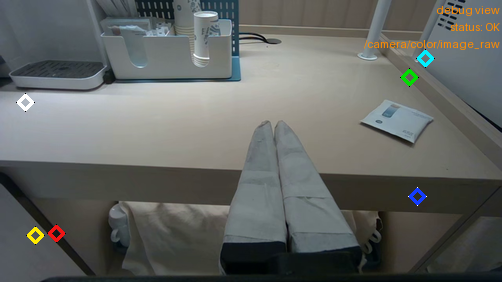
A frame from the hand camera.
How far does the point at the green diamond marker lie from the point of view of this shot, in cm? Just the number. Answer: 65.2
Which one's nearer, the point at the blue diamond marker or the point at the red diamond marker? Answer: point at the blue diamond marker
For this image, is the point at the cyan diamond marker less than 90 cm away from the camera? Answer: yes
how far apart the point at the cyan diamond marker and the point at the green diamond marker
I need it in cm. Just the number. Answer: 6.9
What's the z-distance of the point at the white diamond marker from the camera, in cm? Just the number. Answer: 53.2
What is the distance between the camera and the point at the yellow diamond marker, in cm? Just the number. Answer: 53.0
